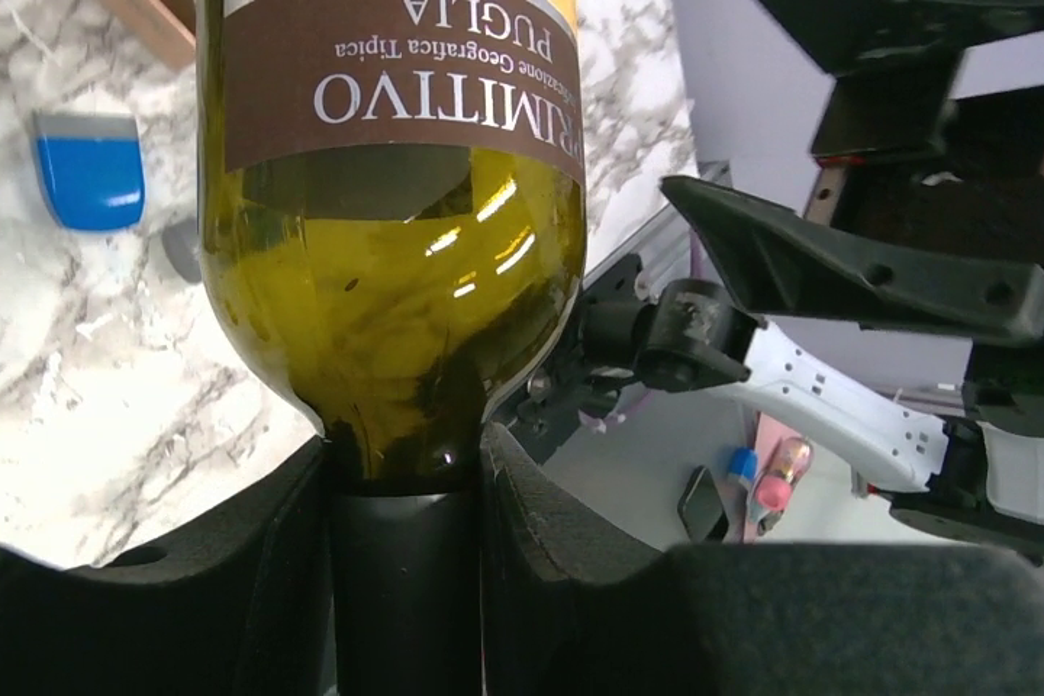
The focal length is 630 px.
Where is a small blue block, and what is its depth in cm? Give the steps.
Location: (89, 158)
Edges: (89, 116), (89, 231)
Size in pixels = 231 - 116 = 115 px
Actual size ≈ 5.1 cm
Depth = focal length * actual size / size in pixels = 630 * 5.1 / 115 = 27.9 cm
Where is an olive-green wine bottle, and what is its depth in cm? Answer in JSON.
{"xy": [393, 218], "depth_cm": 9.2}
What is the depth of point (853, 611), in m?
0.032
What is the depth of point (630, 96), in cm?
59.7
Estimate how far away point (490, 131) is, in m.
0.093
